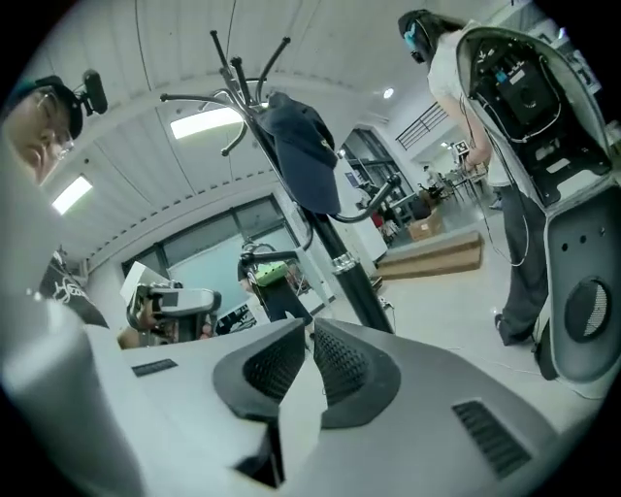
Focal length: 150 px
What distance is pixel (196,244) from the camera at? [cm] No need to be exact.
Roughly 242 cm

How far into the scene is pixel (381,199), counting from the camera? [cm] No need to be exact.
Roughly 19 cm

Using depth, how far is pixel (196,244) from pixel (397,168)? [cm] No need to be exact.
Roughly 712 cm

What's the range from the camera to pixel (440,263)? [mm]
Roughly 1478 mm

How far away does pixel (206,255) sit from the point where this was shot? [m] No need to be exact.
Roughly 2.44 m

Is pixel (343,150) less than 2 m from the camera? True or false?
False

